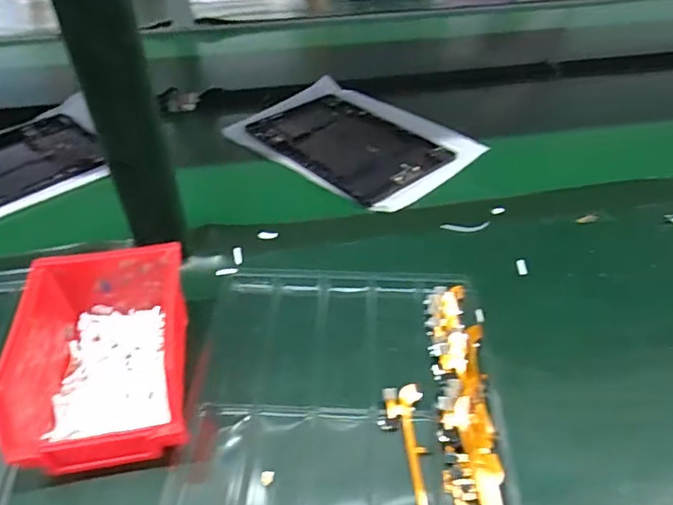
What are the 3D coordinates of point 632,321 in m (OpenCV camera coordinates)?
(0.252, 0.058, 0.439)

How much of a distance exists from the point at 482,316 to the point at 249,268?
8.37 inches

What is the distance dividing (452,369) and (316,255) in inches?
6.75

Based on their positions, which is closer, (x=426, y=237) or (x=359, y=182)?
(x=426, y=237)

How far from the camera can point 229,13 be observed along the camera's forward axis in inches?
43.89

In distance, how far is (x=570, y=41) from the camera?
1588 millimetres

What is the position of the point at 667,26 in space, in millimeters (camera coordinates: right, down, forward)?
(986, -675, 1539)

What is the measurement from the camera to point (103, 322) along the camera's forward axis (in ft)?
1.375

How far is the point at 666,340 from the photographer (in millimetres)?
421

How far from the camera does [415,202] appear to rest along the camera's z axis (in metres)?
0.553

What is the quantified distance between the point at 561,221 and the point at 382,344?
0.256 m

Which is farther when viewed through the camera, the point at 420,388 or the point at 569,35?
the point at 569,35

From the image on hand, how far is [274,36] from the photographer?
3.848 feet

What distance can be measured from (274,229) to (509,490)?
0.312 metres

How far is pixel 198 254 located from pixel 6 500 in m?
0.235

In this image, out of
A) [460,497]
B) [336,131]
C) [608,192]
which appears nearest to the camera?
[460,497]

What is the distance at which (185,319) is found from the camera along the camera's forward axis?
427 millimetres

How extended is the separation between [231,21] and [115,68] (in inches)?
32.63

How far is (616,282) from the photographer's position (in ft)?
1.553

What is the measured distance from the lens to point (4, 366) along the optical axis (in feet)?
1.037

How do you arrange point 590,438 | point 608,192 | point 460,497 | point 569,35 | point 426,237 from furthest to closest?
point 569,35 > point 608,192 > point 426,237 > point 590,438 > point 460,497

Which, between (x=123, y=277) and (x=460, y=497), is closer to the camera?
(x=460, y=497)

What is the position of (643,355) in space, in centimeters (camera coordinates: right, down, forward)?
(24.4, 8.2, 41.0)
